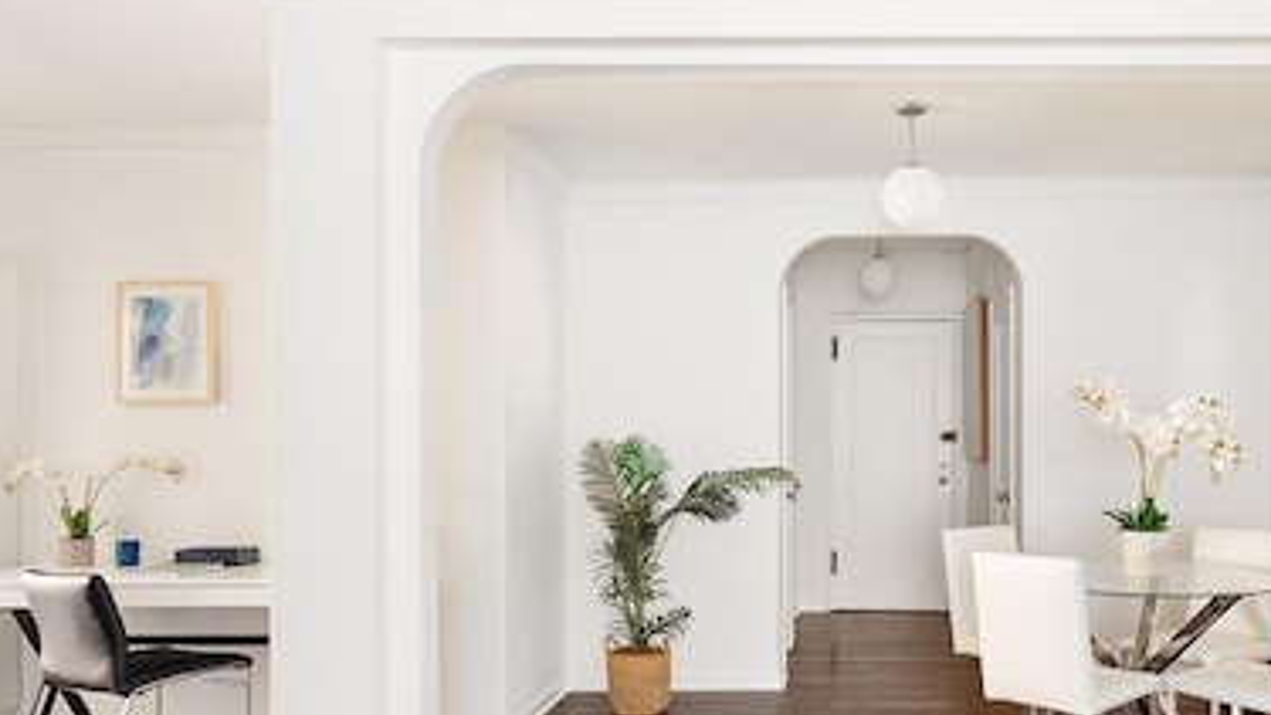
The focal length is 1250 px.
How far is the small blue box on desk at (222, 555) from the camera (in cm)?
474.6
